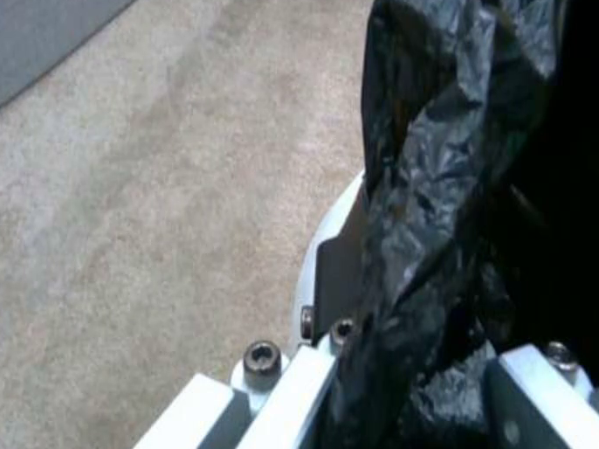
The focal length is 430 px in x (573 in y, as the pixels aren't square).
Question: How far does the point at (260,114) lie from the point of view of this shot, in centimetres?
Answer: 62.9 cm or so.

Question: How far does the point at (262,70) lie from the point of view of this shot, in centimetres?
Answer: 68.6 cm or so.

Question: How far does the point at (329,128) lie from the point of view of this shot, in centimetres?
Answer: 63.8 cm or so.

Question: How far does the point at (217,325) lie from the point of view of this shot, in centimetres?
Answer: 44.7 cm or so.

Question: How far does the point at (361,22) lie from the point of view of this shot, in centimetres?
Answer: 81.9 cm or so.

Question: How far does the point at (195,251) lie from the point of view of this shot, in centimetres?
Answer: 49.1 cm or so.

